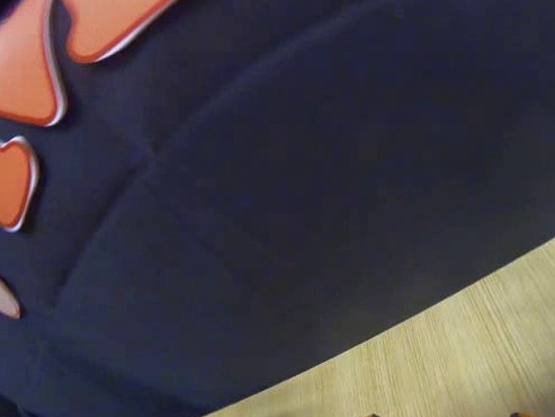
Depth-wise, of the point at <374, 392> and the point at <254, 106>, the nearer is the point at <254, 106>.
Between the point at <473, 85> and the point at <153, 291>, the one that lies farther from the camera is the point at <153, 291>.
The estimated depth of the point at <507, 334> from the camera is 23.5 centimeters.
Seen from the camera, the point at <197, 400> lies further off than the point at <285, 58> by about 28.1 centimeters.
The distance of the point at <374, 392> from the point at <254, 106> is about 30.2 centimeters.
